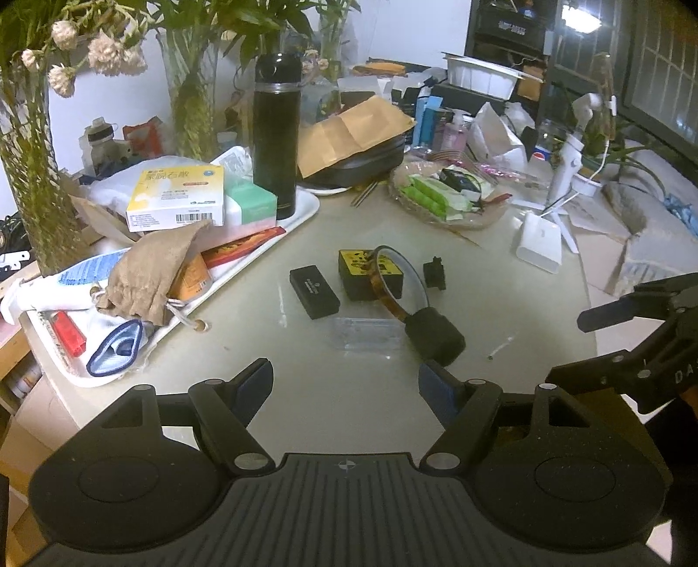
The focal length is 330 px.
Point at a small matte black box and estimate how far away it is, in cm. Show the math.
Location: (311, 288)
Edge pixels: (299, 299), (327, 283)
Size in the image = sqrt((327 - 299)^2 + (299 - 283)^2) = 32 px
Physical size: about 3.5 cm
Depth = focal length * physical size / size in the image = 330 * 3.5 / 32 = 36.1 cm
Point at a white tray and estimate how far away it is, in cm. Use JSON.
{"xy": [73, 369], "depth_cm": 21.9}
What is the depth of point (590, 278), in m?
1.141
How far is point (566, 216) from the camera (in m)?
0.615
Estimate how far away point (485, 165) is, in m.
0.665
